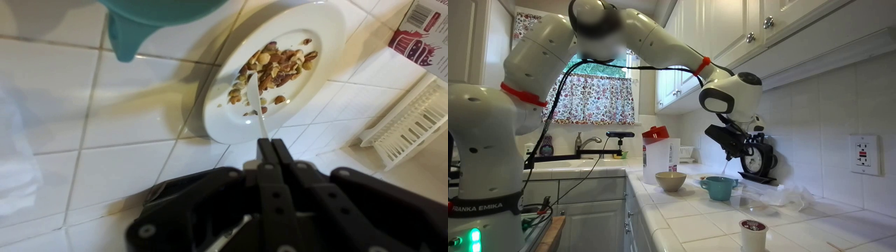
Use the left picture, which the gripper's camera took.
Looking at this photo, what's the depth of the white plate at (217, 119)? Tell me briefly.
The white plate at (217, 119) has a depth from the camera of 31.1 cm.

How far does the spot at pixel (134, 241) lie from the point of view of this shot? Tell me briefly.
In camera coordinates, the spot at pixel (134, 241) has a depth of 7.9 cm.

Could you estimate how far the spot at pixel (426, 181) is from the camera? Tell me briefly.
Seen from the camera, the spot at pixel (426, 181) lies at a depth of 108.0 cm.

